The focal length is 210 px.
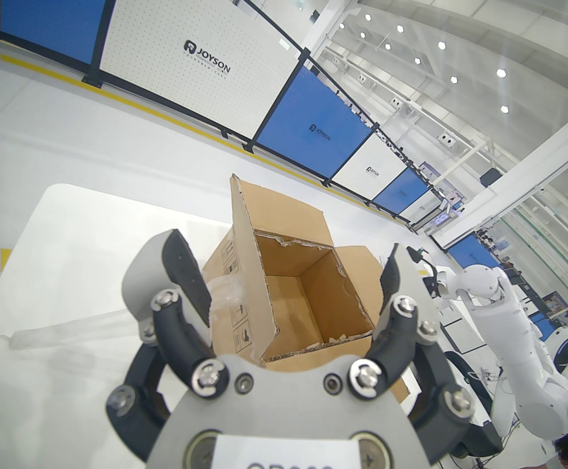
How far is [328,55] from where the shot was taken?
6222mm

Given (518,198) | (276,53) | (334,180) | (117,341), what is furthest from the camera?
(518,198)

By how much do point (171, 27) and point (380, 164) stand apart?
120.26 inches

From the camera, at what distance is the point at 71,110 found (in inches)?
49.85

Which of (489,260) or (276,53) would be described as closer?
(276,53)

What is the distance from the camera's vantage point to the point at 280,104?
87.50 inches

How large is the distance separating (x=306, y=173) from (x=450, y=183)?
519.9 centimetres

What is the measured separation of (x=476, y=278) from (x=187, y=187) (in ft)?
5.35

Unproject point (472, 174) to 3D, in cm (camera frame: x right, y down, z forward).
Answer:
(523.1, -172.9, 578.6)

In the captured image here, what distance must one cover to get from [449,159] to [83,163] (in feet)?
26.48

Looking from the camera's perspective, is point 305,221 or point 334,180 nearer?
point 305,221

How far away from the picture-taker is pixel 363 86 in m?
6.56

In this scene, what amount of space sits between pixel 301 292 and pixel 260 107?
219.3 centimetres

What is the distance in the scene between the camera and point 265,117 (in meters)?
2.29

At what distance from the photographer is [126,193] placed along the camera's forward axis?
3.836 ft

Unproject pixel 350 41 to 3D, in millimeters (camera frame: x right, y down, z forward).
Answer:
(1987, -6293, 6540)

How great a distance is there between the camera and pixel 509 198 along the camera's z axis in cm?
422.4

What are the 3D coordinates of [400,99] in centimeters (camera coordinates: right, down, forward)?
(359.6, -436.0, 659.8)

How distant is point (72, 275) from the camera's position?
0.32 m

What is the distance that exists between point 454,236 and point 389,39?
21.199 feet

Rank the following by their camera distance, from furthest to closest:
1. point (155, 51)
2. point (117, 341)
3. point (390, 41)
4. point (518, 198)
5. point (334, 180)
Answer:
1. point (390, 41)
2. point (518, 198)
3. point (334, 180)
4. point (155, 51)
5. point (117, 341)

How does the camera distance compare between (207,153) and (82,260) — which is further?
(207,153)

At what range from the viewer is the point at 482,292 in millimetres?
476
